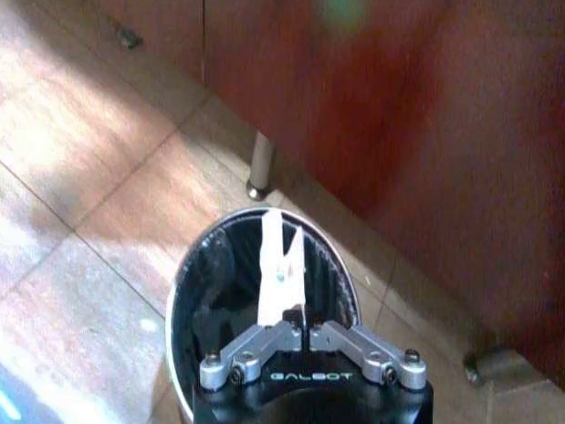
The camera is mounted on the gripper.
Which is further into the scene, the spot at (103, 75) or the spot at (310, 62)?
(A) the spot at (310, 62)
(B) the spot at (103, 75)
B
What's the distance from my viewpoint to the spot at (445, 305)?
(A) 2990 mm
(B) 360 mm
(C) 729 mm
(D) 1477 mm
C
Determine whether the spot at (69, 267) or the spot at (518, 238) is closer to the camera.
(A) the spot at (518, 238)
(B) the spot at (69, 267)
A
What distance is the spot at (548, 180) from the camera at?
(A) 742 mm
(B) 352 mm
B
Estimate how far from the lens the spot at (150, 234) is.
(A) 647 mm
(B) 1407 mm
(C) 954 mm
A
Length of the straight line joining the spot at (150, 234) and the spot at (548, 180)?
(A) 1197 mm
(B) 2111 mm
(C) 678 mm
C
